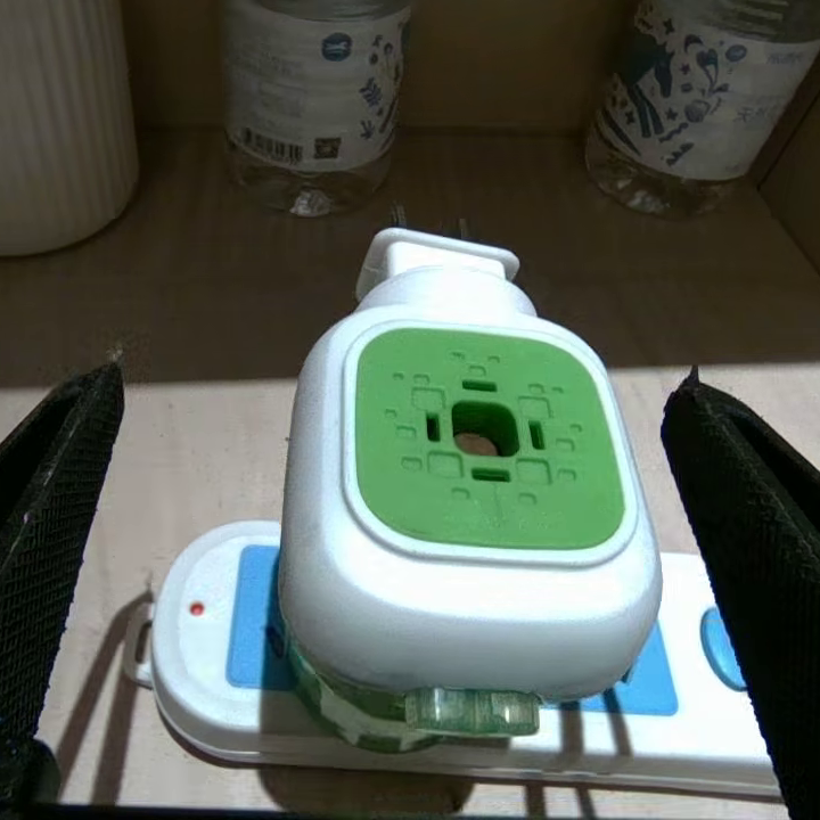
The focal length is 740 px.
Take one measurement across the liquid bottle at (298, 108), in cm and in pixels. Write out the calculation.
True span ≈ 6.3 cm
Opposite edges: (226, 108), (398, 108)
Span in the image = 398 − 226 = 172 px
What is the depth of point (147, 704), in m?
0.180
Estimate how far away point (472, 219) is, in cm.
30.5
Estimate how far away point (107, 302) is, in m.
0.259
